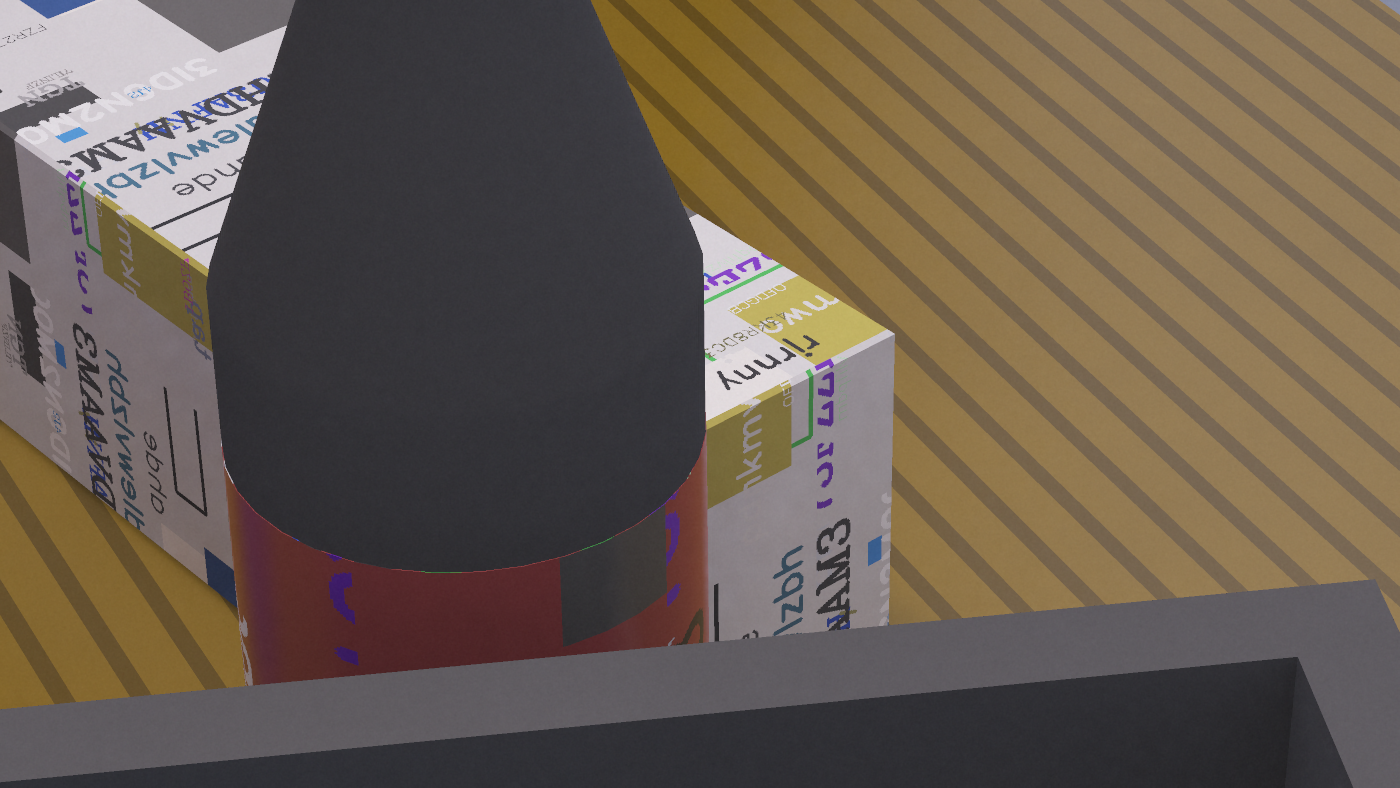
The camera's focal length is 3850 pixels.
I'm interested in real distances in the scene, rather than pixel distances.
What distance is there between pixel column 1181, row 242 and pixel column 827, row 380?
Roughly 16.8 centimetres
which of pixel column 1181, row 242 and pixel column 444, row 211 does the camera see from farther away
Pixel column 1181, row 242
Quick one: depth of pixel column 135, row 682?
Roughly 61.9 centimetres
